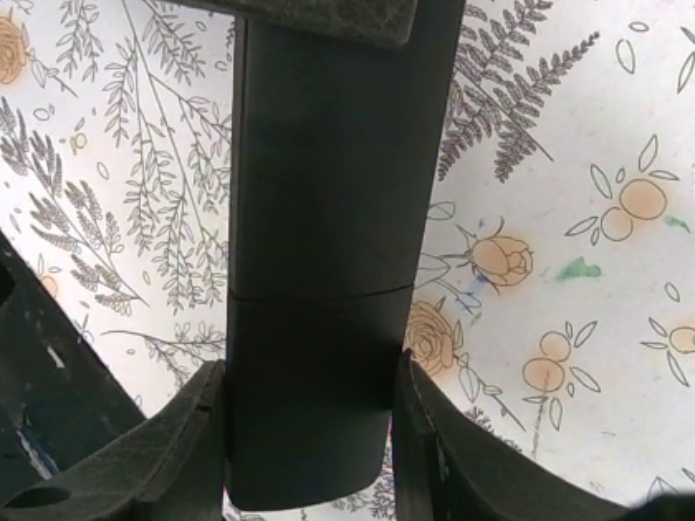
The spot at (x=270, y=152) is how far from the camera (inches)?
Around 4.4 in
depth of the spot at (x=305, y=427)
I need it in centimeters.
Around 13.6 cm
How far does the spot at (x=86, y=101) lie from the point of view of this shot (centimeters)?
Around 26.2 cm
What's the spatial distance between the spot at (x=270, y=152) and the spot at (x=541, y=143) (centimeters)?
Around 11.7 cm
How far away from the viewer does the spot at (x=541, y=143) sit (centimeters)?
Around 20.1 cm
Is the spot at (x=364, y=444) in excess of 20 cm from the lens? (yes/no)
No
